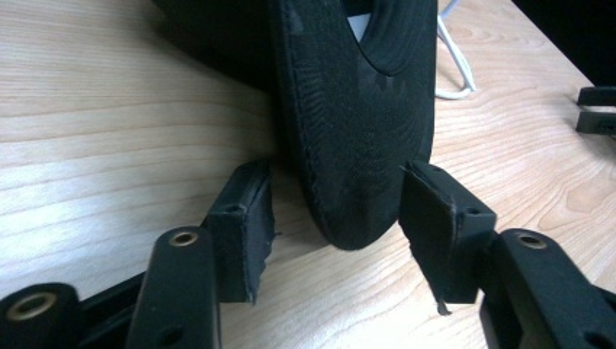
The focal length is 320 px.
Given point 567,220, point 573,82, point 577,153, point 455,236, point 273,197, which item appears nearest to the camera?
point 455,236

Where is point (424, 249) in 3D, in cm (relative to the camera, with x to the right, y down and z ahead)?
(3.2, 2.1, 8.7)

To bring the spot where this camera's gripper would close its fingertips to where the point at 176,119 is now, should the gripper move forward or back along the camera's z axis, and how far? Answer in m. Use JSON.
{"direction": "forward", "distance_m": 0.029}

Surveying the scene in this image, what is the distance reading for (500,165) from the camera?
0.244 m

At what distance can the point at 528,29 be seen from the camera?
1.682 feet

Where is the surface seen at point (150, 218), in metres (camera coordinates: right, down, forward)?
(-0.058, 0.016, 0.115)

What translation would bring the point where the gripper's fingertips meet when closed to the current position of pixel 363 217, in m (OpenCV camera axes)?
(0.012, 0.009, 0.010)

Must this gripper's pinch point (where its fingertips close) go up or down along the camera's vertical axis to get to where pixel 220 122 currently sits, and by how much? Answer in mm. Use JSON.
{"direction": "up", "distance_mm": 32}

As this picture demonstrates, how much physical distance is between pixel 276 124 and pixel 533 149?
0.823ft

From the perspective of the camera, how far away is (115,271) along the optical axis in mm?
102

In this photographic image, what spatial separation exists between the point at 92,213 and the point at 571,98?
539 mm

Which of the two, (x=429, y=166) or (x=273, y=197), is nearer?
(x=429, y=166)

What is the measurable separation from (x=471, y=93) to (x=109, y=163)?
0.291m

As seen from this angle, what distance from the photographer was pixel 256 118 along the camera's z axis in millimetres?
163

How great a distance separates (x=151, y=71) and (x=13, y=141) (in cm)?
6.2

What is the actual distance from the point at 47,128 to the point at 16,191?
0.027m

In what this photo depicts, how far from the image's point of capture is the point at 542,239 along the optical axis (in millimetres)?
67

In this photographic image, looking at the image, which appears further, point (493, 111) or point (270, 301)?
point (493, 111)

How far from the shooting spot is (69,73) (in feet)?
0.433

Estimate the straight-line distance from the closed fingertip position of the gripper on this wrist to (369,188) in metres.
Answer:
0.016

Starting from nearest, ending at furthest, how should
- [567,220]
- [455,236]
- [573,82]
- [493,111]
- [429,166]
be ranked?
[455,236]
[429,166]
[567,220]
[493,111]
[573,82]

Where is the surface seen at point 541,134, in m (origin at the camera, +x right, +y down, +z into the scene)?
(0.230, -0.040, 0.309)

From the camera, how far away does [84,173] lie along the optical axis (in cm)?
11.4

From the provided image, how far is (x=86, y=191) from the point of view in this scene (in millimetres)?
111

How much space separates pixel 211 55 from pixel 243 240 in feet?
0.440

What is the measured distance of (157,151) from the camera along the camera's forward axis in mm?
130
